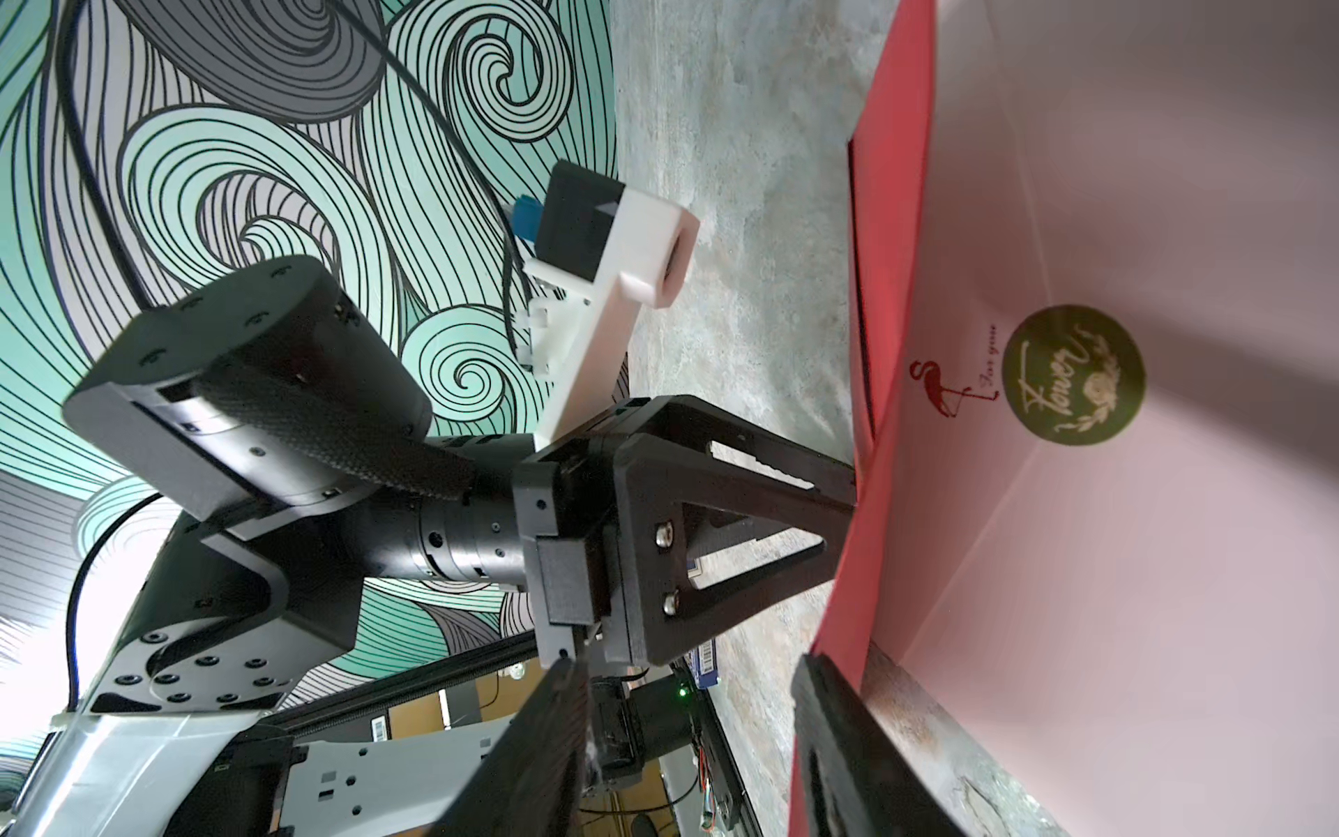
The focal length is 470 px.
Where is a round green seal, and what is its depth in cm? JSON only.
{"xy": [1071, 373], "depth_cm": 10.7}
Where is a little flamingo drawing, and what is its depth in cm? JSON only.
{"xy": [923, 370], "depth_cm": 14.7}
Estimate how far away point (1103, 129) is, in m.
0.094
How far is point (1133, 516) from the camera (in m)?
0.099
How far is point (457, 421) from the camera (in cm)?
57.8
